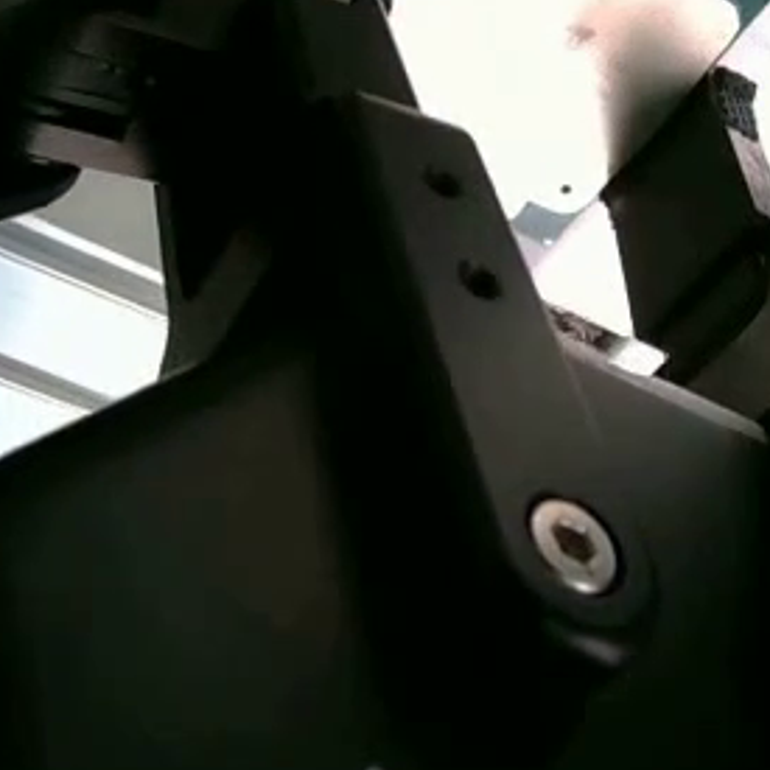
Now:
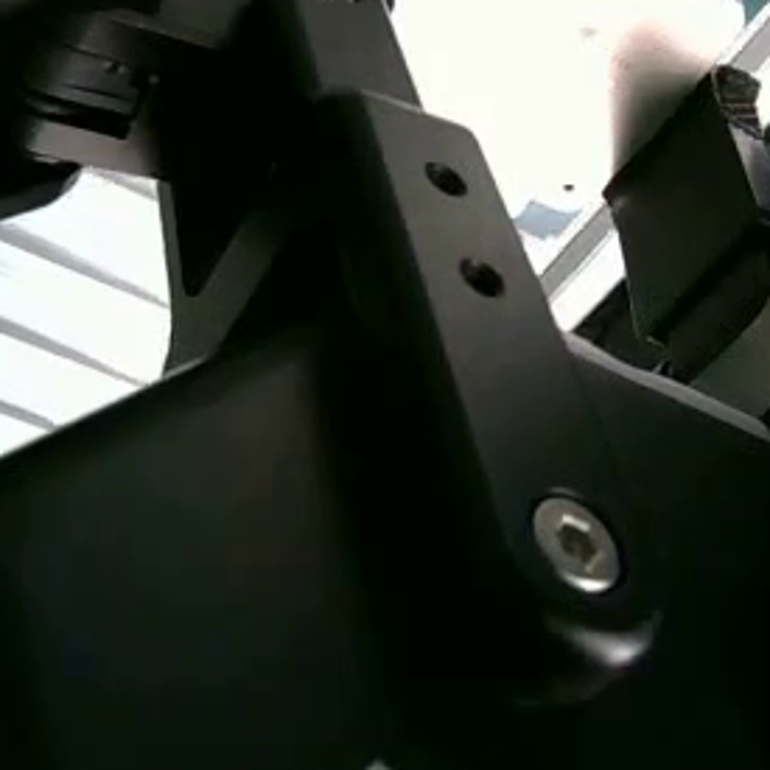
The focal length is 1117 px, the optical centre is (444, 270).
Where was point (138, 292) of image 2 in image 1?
hidden
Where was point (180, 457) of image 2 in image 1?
on the gripper
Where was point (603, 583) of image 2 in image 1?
on the gripper
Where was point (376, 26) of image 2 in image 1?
on the gripper
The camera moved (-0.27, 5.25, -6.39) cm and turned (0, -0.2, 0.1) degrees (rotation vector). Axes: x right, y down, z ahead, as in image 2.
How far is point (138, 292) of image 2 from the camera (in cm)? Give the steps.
Match in image 1: hidden, so can't triangulate
Depth ≈ 34.7 cm
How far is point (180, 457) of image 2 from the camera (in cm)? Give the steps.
Match in image 1: it moves with the camera, so can't triangulate
Depth ≈ 7.0 cm
